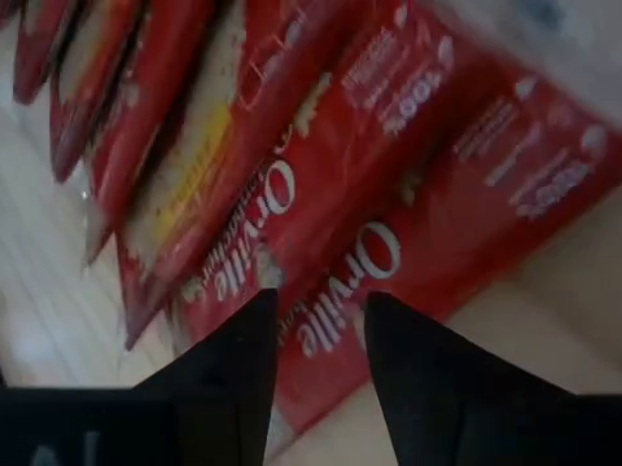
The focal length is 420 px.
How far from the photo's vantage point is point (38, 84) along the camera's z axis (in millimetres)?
226

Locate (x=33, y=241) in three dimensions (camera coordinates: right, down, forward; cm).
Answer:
(-21.8, 0.7, 31.7)

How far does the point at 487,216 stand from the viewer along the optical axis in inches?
4.19

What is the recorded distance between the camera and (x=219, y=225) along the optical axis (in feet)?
0.483

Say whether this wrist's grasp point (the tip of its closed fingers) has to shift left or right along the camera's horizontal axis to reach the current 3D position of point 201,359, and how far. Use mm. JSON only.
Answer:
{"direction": "left", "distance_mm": 22}

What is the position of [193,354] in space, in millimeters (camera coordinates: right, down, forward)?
(-20, 20, 69)

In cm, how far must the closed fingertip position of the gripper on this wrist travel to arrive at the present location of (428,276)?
2.9

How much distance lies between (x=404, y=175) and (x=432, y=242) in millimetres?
19

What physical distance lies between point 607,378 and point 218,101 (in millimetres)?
137

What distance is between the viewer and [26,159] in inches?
12.13

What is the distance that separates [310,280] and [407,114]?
56 mm

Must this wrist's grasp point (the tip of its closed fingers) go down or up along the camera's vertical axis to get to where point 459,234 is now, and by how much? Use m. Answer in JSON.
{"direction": "up", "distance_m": 0.020}

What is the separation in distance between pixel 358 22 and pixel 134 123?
0.095 meters

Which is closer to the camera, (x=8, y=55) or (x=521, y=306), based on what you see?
(x=521, y=306)

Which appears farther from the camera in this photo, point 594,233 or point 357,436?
point 357,436

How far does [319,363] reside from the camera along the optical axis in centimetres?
14.0

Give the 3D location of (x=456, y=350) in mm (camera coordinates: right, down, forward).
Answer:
(25, 20, 72)

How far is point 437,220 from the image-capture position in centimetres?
11.2

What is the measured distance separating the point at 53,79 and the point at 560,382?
256 mm

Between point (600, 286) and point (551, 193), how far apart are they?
0.029 metres

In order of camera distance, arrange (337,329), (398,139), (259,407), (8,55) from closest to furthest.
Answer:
(259,407), (398,139), (337,329), (8,55)

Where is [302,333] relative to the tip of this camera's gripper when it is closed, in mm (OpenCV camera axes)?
(-8, 14, 31)

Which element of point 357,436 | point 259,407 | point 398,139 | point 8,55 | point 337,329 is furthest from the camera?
point 8,55

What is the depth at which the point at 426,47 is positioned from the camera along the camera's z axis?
0.097 m

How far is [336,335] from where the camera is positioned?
0.134m

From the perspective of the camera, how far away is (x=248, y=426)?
0.064 meters
